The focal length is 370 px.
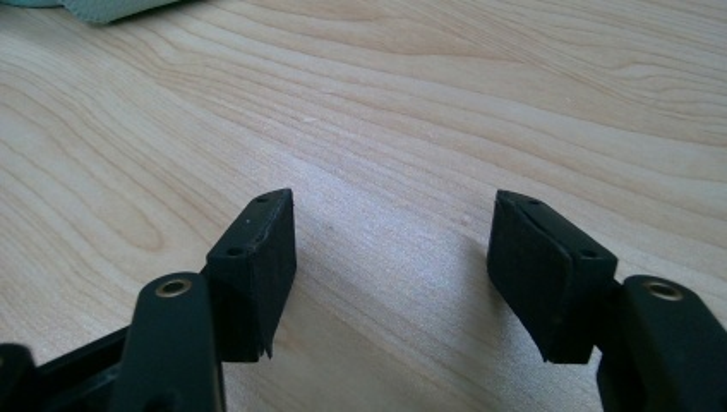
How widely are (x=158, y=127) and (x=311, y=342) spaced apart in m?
0.093

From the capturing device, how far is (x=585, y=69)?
0.148 m

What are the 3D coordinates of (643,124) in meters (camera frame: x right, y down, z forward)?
(0.102, -0.029, 0.134)

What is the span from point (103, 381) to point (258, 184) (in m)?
0.071

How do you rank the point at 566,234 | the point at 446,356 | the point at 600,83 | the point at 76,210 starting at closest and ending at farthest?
the point at 566,234 < the point at 446,356 < the point at 76,210 < the point at 600,83

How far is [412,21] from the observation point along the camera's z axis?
161 millimetres

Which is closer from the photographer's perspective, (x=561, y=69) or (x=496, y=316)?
(x=496, y=316)

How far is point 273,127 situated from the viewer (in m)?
0.132

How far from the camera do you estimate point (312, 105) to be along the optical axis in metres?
0.137

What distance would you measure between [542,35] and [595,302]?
5.24 inches

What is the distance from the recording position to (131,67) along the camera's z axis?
14.6 cm

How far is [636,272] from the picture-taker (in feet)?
0.349

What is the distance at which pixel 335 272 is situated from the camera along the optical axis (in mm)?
106

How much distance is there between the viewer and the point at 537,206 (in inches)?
3.24

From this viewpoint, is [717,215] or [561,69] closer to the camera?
[717,215]

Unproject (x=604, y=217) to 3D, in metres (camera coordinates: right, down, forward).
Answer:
(0.075, 0.004, 0.115)

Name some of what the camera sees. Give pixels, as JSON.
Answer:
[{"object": "cloth", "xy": [103, 7]}]

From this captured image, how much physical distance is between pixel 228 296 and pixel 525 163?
0.336 ft
